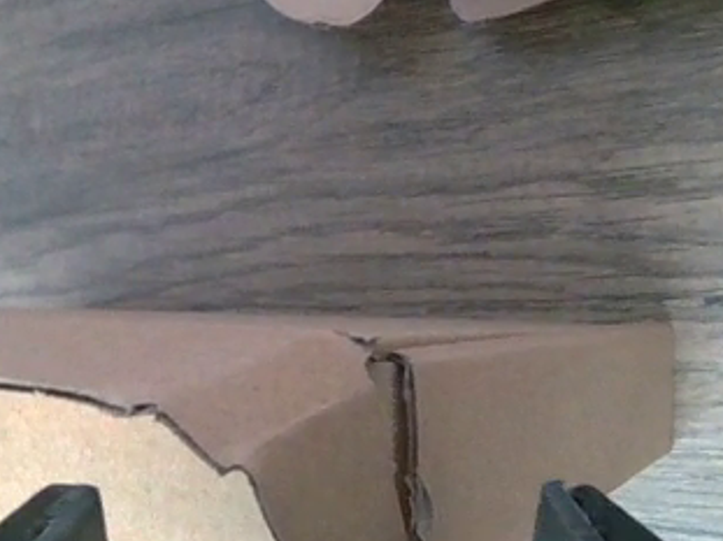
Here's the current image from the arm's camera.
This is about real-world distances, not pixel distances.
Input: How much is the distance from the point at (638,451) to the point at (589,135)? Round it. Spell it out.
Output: eight centimetres
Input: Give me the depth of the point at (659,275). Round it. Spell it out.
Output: twenty-two centimetres
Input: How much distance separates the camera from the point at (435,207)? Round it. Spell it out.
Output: twenty-five centimetres
